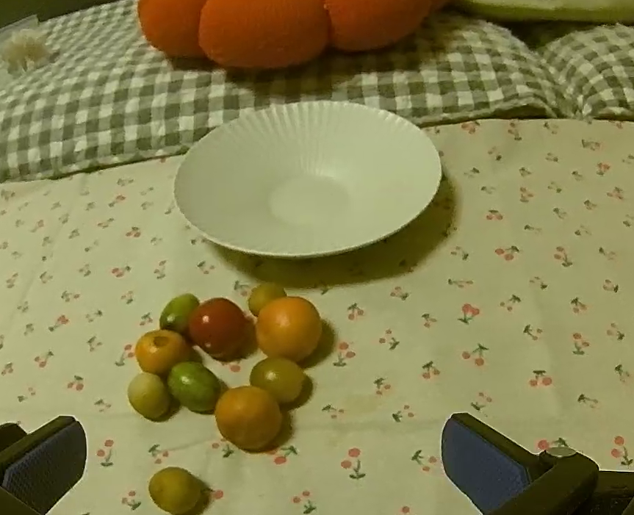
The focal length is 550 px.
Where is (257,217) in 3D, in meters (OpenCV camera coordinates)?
(-0.047, -0.033, 0.439)

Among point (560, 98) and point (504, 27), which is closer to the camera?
point (560, 98)

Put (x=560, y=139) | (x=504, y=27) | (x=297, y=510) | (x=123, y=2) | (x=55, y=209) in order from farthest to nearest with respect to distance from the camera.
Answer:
(x=123, y=2) → (x=504, y=27) → (x=55, y=209) → (x=560, y=139) → (x=297, y=510)

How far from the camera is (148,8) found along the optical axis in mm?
540

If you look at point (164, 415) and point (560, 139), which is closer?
point (164, 415)

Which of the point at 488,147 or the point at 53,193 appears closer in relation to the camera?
the point at 488,147

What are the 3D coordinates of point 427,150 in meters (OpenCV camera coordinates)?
(0.091, -0.087, 0.440)

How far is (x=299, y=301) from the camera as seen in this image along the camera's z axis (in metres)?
0.338

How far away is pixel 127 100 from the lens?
55.4 cm

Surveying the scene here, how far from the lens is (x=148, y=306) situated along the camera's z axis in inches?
15.71

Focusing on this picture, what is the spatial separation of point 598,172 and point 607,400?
0.237 meters

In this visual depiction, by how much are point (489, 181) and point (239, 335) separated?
0.257 m

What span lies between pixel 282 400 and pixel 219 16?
14.63 inches

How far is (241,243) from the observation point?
38.5 cm

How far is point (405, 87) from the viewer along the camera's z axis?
524 mm

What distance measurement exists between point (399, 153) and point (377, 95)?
0.098m

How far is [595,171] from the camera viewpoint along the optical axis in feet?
1.463

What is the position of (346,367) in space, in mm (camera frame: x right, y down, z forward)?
(19, 68, 338)

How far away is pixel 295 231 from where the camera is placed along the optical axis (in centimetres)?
42.8

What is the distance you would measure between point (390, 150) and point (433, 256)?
0.372 ft

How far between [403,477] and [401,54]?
43.3 centimetres

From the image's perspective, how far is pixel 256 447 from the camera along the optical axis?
0.295 m

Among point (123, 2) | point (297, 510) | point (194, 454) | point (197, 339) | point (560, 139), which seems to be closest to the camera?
point (297, 510)
